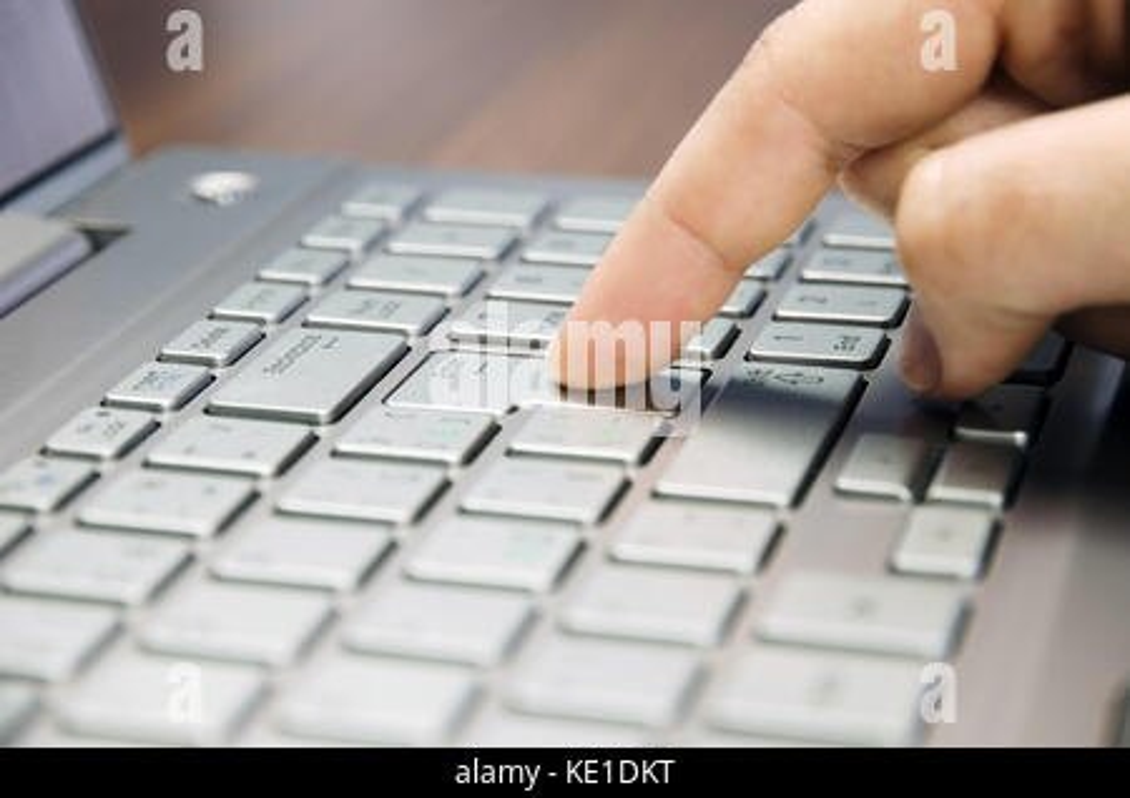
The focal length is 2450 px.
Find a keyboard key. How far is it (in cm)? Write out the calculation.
Location: (531, 387)
Endpoints: (403, 382), (696, 392)
Size in the image = sqrt((696 - 403)^2 + (392 - 382)^2) = 293 px
True size: about 3.2 cm
Depth = focal length * true size / size in the image = 2450 * 3.2 / 293 = 26.8 cm
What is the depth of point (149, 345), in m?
0.284
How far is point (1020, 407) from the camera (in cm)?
25.6
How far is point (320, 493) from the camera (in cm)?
24.4
